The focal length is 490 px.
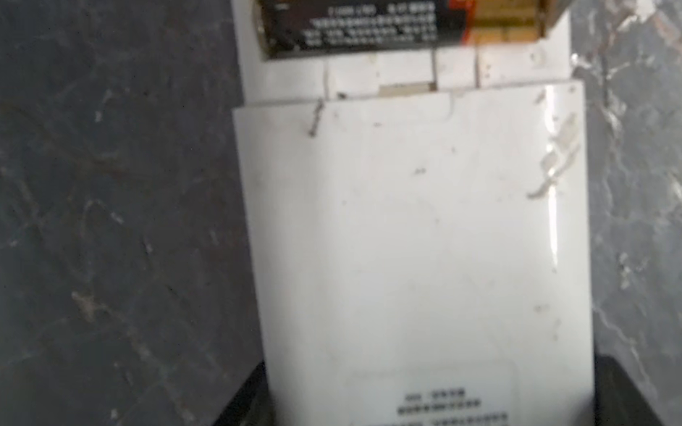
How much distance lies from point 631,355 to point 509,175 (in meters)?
0.049

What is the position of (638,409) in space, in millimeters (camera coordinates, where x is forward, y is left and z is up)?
(77, -48, -30)

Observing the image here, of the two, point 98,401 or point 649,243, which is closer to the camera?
point 649,243

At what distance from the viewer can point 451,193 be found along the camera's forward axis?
75 mm

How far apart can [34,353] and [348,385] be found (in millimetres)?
78

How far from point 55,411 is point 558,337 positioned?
111 mm

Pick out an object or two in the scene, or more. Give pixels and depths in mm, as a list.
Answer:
- white remote control (413, 221): 77 mm

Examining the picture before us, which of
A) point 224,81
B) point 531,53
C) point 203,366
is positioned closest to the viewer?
point 531,53

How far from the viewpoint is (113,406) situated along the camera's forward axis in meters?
0.128

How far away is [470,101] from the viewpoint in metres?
0.070

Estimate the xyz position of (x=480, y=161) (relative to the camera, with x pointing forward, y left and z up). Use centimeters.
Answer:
(7.2, -2.2, 0.7)

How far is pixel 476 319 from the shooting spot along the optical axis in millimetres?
80

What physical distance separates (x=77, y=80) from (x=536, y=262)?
3.71 inches

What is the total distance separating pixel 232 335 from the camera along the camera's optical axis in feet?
0.377

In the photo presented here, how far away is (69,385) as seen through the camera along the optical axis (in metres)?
0.129

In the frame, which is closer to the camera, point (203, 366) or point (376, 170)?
point (376, 170)

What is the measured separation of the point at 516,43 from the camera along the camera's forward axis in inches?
2.68

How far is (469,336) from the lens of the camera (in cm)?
8.1
